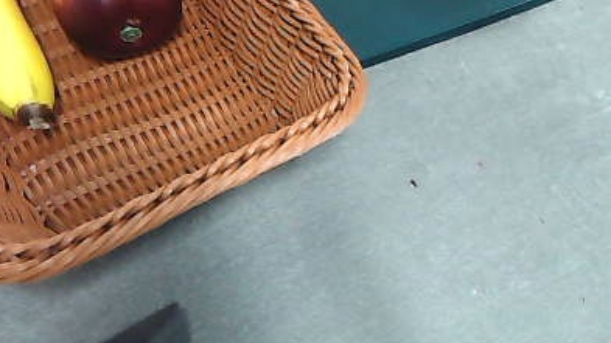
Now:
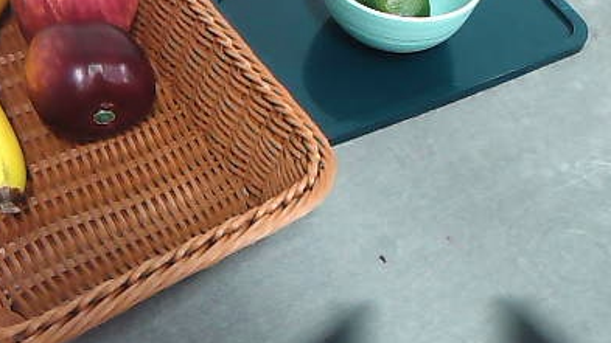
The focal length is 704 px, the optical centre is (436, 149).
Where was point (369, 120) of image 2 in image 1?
[399, 43]
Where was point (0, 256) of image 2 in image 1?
[32, 173]
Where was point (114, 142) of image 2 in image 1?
[141, 61]
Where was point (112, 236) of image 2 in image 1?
[143, 155]
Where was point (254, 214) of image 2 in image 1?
[285, 133]
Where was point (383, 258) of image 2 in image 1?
[414, 182]
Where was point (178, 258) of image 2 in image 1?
[209, 175]
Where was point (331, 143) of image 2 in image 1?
[362, 64]
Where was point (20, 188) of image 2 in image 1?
[49, 105]
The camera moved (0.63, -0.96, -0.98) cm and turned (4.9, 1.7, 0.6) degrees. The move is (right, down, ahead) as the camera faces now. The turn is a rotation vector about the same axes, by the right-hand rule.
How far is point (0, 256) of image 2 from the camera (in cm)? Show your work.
Match in image 1: (32, 173)
Lens distortion: small
Without the rotation = (32, 173) rotated by (-4.9, -1.7, -0.6) degrees = (1, 239)
Parallax in y = 239 - 256 = -17 px
Pixels from centre = 239 - 149 = 90 px
Depth = (focal length · move down - pixels from centre · move ahead) / parallax = (704 · (-0.96) - 90 · (-0.98)) / (-17) = (-675.84 - (-88.2)) / (-17) = -587.64 / (-17) = 34.6 cm
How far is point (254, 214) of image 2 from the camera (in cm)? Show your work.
Match in image 1: (285, 133)
Lens distortion: small
Without the rotation = (285, 133) rotated by (-4.9, -1.7, -0.6) degrees = (263, 195)
Parallax in y = 195 - 214 = -19 px
Pixels from centre = 195 - 149 = 46 px
Depth = (focal length · move down - pixels from centre · move ahead) / parallax = (704 · (-0.96) - 46 · (-0.98)) / (-19) = (-675.84 - (-45.08)) / (-19) = -630.76 / (-19) = 33.2 cm
